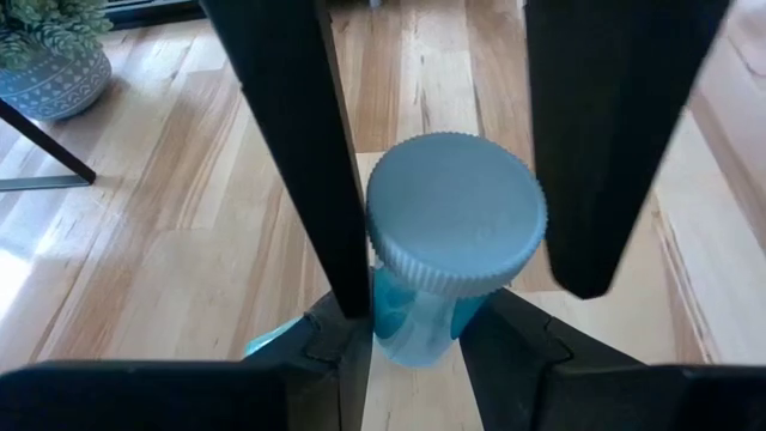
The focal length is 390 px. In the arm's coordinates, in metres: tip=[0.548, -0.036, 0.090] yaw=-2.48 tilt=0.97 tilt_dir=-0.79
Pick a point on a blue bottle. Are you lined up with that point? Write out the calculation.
Blue bottle: pixel (437, 256)
Spot straight below the gripper: (421, 286)
Offset right in the picture ≈ 0.006 m
Offset up in the picture ≈ -0.018 m (measured in the arm's xy plane; from this camera angle, the point appears above the landing spot)
Picture right, in the arm's axes = (cos(yaw), sin(yaw)) = (cos(-2.48), sin(-2.48)) = (-0.789, -0.614)
Picture up, in the arm's axes = (-sin(yaw), cos(yaw)) = (0.614, -0.789)
Move = offset right · picture right + offset up · picture up = 0.006 · (-0.789, -0.614) + (-0.018) · (0.614, -0.789) = (-0.016, 0.011) m
Target = tip + move = (0.548, -0.036) + (-0.016, 0.011) = (0.532, -0.025) m
Distance to move = √((-0.016)² + 0.011²) = 0.019 m
Lined up (within 0.02 m)? 0.019 < 0.02, so yes
